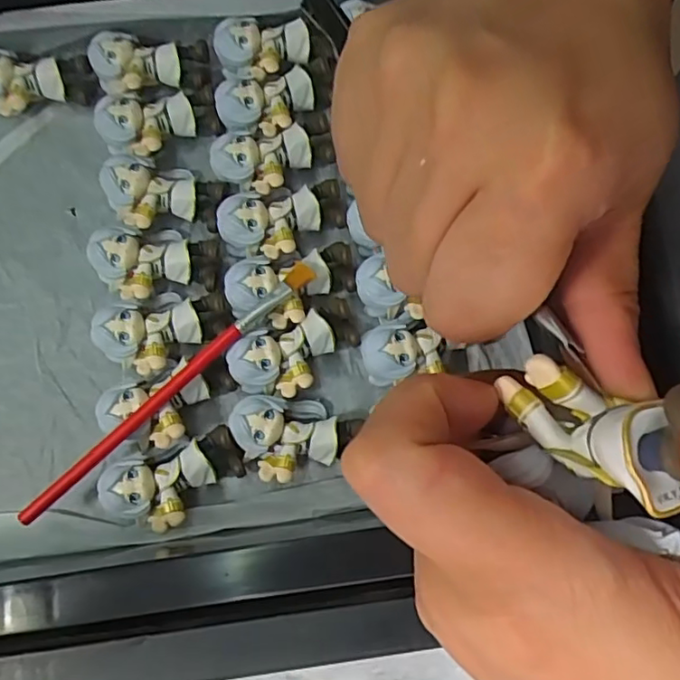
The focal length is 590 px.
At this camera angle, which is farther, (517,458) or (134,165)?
(134,165)

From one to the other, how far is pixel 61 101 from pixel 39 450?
18.7 centimetres

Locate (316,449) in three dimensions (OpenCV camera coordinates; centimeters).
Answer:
(-1.0, 5.0, 26.8)

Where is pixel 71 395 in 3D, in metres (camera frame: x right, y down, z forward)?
(-0.133, 0.028, 0.293)

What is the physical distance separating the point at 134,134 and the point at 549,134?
0.838ft

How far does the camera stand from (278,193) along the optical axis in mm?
308

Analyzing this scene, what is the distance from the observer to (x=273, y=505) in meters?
0.269

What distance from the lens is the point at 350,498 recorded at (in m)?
0.260

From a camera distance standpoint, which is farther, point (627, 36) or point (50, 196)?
point (50, 196)

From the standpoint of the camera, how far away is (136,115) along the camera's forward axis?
0.305 m

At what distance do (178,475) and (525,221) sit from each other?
203 millimetres

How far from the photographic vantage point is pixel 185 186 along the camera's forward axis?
0.296 m

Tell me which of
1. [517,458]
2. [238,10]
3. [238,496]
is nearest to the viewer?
[517,458]

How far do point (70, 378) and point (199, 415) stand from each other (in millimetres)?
67

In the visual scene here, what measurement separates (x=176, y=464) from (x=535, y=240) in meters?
0.202

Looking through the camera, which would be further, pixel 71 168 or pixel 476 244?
pixel 71 168

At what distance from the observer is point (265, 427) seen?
0.265 m

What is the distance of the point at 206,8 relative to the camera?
1.011ft

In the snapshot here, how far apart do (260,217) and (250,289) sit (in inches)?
1.50

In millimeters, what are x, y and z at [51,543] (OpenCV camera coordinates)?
(-127, 89, 260)

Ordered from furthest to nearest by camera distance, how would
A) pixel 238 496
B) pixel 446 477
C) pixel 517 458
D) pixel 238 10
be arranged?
1. pixel 238 10
2. pixel 238 496
3. pixel 517 458
4. pixel 446 477

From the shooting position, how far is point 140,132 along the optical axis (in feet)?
1.003

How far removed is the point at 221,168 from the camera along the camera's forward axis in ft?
0.981
